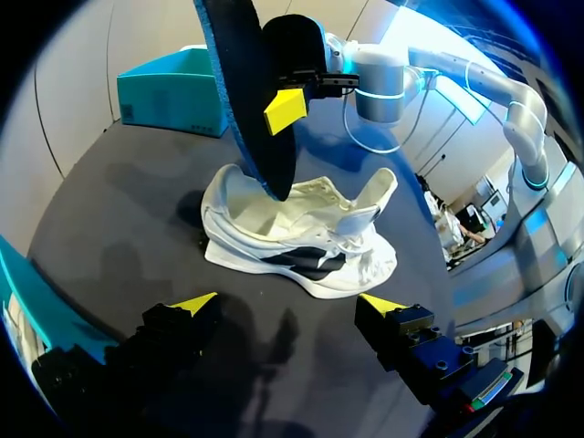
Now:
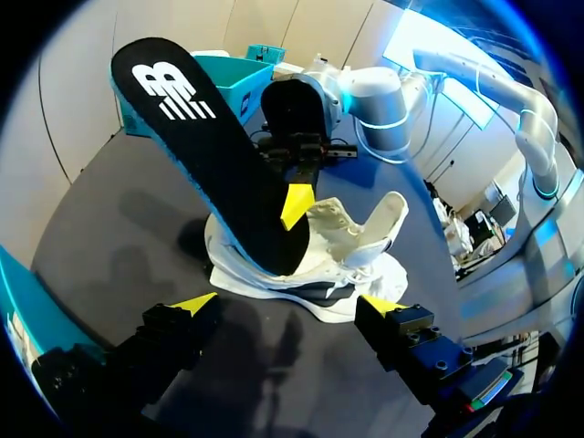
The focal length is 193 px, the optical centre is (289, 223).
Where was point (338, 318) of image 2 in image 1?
[331, 294]
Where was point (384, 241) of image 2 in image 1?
[373, 207]
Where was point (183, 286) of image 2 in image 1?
[178, 262]
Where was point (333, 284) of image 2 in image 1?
[324, 252]
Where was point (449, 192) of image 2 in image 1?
[440, 185]
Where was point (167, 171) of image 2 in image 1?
[163, 154]
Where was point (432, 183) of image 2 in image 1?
[424, 177]
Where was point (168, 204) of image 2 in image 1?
[164, 185]
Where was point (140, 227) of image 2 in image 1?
[136, 207]
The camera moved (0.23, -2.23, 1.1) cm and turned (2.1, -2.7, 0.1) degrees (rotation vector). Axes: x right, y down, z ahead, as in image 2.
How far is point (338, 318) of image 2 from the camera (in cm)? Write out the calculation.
Match in image 1: (331, 294)
Lens distortion: too large to triangulate
Estimated depth: about 22.7 cm
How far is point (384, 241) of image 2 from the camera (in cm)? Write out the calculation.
Match in image 1: (373, 207)
Lens distortion: too large to triangulate
Estimated depth: about 13.5 cm
